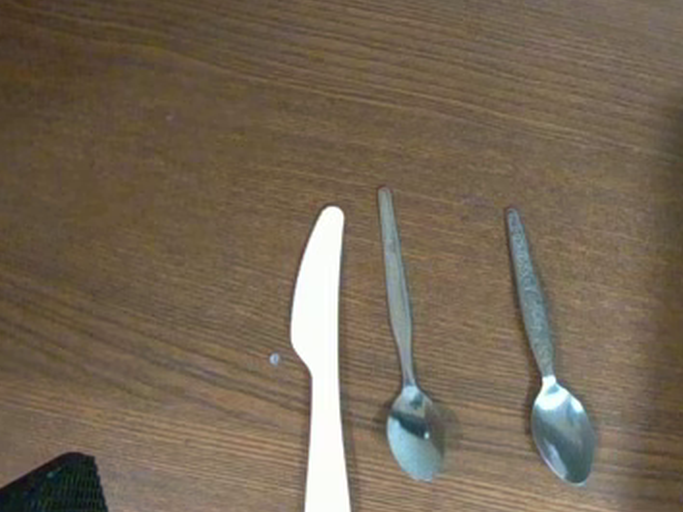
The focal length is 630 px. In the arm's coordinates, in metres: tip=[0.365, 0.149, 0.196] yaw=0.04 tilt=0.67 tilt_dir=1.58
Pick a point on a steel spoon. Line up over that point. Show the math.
Steel spoon: pixel (562, 427)
Going straight down, the gripper lands at: (391, 427)
Offset right in the picture ≈ 0.081 m
Offset up in the picture ≈ 0.000 m
Picture right, in the arm's axes = (cos(yaw), sin(yaw)) = (cos(0.04), sin(0.04)) = (0.999, 0.040)
Picture up, in the arm's axes = (-sin(yaw), cos(yaw)) = (-0.040, 0.999)
Move = offset right × picture right + offset up × picture up = 0.081 × (0.999, 0.040) + 0.000 × (-0.040, 0.999) = (0.081, 0.003) m
Goal = tip + move = (0.365, 0.149) + (0.081, 0.003) = (0.446, 0.152) m
Length of the move = √(0.081² + 0.003²) = 0.081 m
Lined up before moving (within 0.02 m)? 0.081 ≥ 0.02, so no
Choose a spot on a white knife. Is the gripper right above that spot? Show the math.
White knife: pixel (313, 317)
Going straight down, the gripper lands at: (391, 427)
Offset right in the picture ≈ -0.038 m
Offset up in the picture ≈ 0.052 m
Picture right, in the arm's axes = (cos(yaw), sin(yaw)) = (cos(0.04), sin(0.04)) = (0.999, 0.040)
Picture up, in the arm's axes = (-sin(yaw), cos(yaw)) = (-0.040, 0.999)
Move = offset right × picture right + offset up × picture up = -0.038 × (0.999, 0.040) + 0.052 × (-0.040, 0.999) = (-0.040, 0.050) m
Goal = tip + move = (0.365, 0.149) + (-0.040, 0.050) = (0.325, 0.199) m
Length of the move = √((-0.040)² + 0.050²) = 0.064 m
Lined up (within 0.02 m)? 0.064 ≥ 0.02, so no
